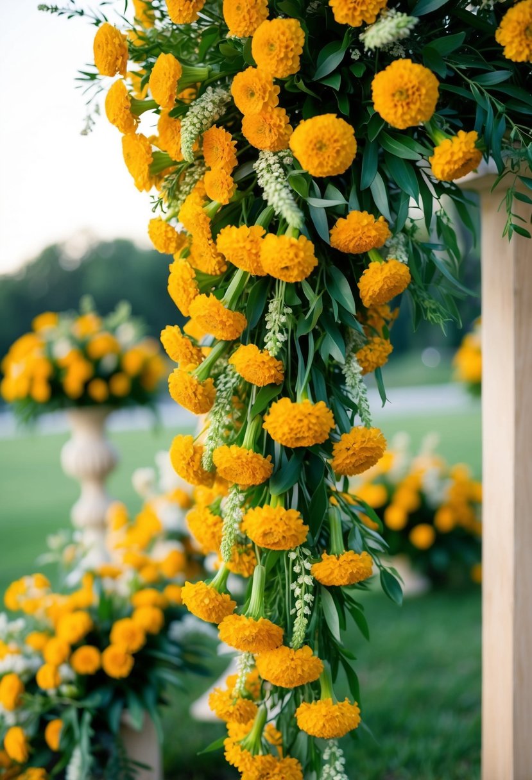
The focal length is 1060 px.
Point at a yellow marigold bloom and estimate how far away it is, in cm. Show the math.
Pixel: (299, 423)
Edges: (264, 422), (334, 423)
Span in the image = √((334 - 264)² + (423 - 422)²) = 70 px
True span ≈ 7.3 cm
Distance from the camera = focal length · true span / span in the image = 1060 · 7.3 / 70 = 110.5 cm
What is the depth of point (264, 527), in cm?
110.9
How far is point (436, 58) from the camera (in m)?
1.095
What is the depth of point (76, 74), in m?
1.193
